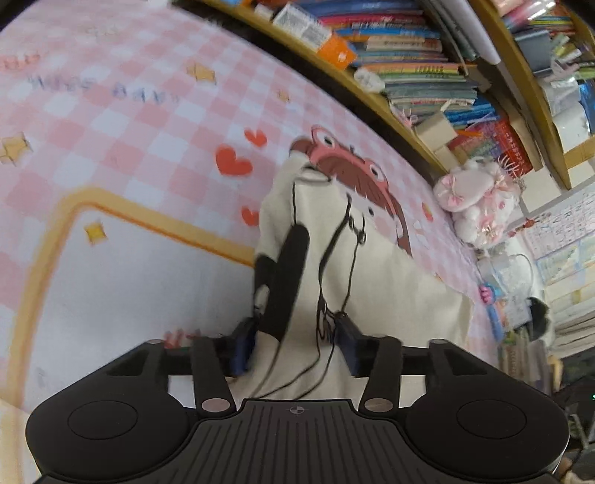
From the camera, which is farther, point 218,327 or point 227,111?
point 227,111

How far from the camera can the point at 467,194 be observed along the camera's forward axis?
1.533 ft

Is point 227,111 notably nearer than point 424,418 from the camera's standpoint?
No

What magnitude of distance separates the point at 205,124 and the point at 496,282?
66.1cm

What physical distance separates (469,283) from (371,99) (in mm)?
390

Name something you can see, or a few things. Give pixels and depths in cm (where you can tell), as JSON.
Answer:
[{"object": "pink checked mat", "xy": [130, 123], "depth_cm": 16.9}, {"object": "shirt", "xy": [372, 260]}]

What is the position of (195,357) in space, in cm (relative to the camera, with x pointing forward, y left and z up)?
(8.5, 3.4, -3.3)

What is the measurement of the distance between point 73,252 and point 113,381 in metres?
0.101

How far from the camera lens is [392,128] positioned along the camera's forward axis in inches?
18.77

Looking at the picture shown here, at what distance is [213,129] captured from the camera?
21.8cm

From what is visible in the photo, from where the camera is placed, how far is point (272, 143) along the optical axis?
0.258 meters

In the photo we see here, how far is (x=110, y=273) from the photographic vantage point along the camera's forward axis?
0.131 meters

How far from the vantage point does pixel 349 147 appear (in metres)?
0.356

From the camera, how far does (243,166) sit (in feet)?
0.730

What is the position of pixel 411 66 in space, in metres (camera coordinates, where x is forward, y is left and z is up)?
(0.405, -0.215, 0.361)

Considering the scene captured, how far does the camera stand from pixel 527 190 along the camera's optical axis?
56.1cm

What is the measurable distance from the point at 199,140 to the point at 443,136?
485 millimetres

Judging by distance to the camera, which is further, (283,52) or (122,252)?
(283,52)
